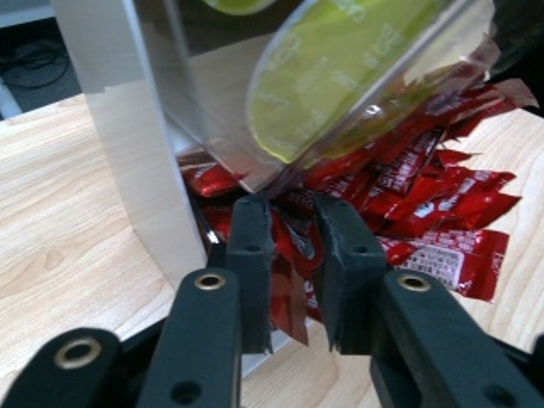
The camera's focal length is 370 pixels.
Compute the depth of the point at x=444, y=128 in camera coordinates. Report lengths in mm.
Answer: 121 millimeters
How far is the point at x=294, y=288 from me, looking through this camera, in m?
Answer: 0.096 meters
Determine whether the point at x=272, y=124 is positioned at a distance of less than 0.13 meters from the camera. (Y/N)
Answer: Y
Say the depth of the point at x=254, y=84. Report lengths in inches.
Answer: 2.9 inches
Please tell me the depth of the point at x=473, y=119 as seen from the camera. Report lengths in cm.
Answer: 13.5 centimeters
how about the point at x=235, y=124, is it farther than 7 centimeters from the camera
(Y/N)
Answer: Y
